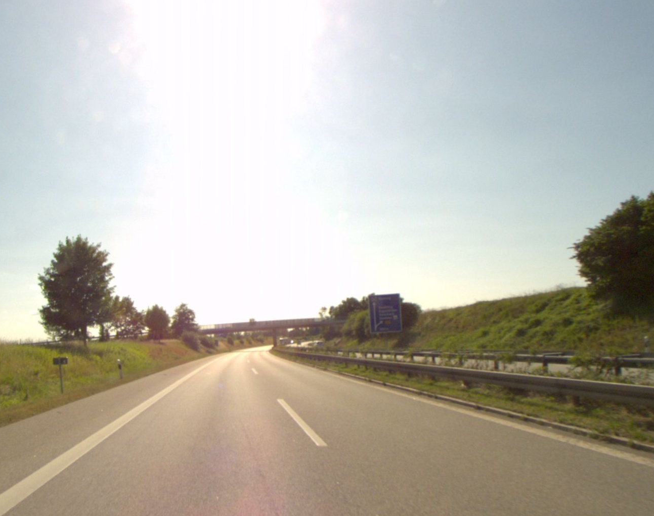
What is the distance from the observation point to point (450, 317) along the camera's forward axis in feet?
201

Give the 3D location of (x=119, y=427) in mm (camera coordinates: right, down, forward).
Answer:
(-4387, 3518, 8625)

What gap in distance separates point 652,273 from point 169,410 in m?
32.4

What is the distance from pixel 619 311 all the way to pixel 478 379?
1087 inches

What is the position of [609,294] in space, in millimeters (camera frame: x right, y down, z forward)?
(18141, 2935, 36229)

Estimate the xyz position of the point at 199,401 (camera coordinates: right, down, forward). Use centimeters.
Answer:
(-378, 415, 1262)

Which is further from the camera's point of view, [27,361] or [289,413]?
[27,361]

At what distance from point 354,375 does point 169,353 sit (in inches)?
1681

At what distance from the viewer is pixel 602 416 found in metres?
8.88

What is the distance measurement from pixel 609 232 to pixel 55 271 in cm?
4119

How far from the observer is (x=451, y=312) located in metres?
64.8

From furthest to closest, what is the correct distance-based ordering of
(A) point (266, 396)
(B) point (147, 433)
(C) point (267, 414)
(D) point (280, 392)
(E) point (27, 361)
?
(E) point (27, 361) > (D) point (280, 392) > (A) point (266, 396) > (C) point (267, 414) > (B) point (147, 433)

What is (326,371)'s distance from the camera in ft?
86.8

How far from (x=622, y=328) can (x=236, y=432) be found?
31.8m

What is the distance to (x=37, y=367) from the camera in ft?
68.6

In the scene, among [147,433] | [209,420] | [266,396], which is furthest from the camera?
[266,396]

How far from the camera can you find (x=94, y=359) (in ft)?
96.5

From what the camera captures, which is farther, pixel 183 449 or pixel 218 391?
pixel 218 391

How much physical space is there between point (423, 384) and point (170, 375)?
1458cm

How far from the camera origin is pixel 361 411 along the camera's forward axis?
11.1 m

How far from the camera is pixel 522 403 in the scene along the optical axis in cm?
1087

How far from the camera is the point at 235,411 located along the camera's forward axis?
10.9m

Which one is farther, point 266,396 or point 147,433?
point 266,396
